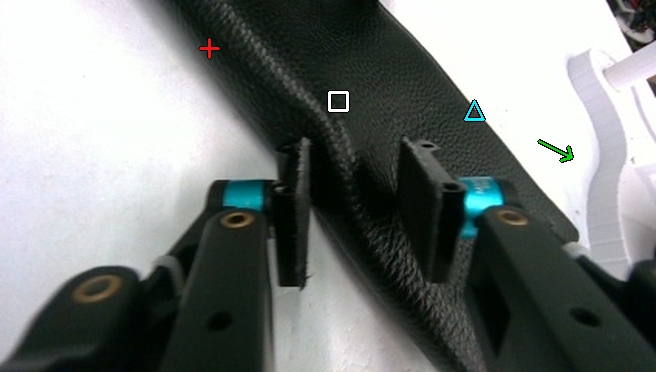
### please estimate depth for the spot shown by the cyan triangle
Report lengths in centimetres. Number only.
15.0

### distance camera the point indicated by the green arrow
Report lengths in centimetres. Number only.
20.2

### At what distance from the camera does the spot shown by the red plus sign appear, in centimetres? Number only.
9.9

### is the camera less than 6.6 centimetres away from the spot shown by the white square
no

